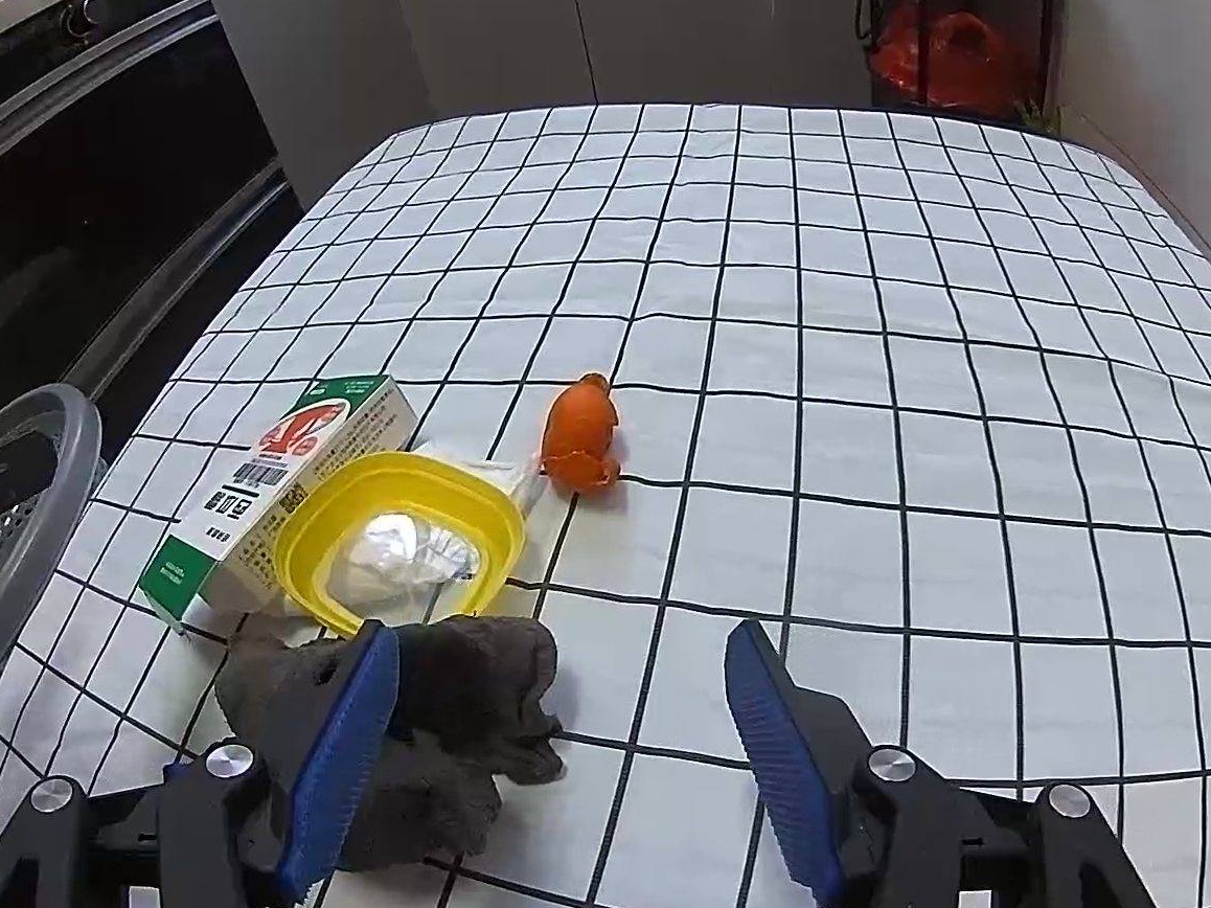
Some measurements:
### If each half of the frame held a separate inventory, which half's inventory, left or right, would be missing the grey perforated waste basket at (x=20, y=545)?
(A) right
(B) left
(A)

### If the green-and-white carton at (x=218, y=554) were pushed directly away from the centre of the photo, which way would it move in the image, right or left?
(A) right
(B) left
(B)

